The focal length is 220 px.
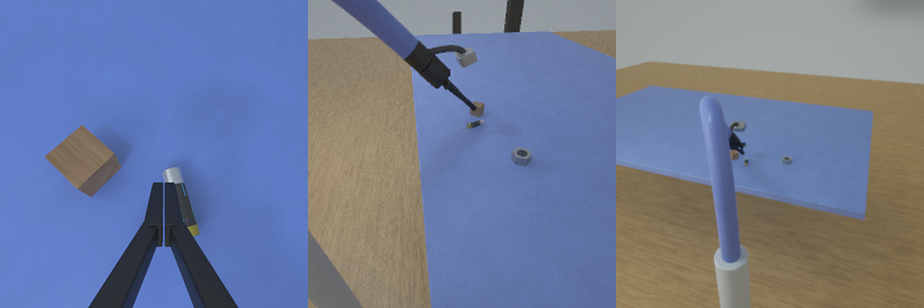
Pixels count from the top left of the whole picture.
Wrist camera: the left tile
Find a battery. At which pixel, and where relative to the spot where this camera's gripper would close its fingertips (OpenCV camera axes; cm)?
(183, 197), offset (1.5, 1.0, 3.2)

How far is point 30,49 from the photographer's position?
21.8 centimetres

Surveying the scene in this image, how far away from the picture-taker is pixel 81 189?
0.469ft

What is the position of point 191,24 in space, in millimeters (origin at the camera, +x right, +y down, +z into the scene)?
(41, -139, 231)

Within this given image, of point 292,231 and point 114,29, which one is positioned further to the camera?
point 114,29

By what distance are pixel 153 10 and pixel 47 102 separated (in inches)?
5.93

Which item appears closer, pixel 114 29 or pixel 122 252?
pixel 122 252

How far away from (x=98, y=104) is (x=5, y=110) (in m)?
0.078

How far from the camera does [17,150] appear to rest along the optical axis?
182mm

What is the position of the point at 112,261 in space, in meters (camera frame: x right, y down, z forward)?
(-0.028, 0.074, 0.152)

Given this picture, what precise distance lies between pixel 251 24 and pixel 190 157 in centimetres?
17.1

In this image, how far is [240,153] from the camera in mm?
179

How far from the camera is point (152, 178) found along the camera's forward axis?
0.566 feet

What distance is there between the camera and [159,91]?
20.1cm

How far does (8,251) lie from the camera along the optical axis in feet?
0.513

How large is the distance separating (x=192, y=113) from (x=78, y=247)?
13.8 cm

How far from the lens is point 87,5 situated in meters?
0.240

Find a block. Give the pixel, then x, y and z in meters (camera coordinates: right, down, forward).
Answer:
(84,161), at (-0.045, 0.005, 0.145)
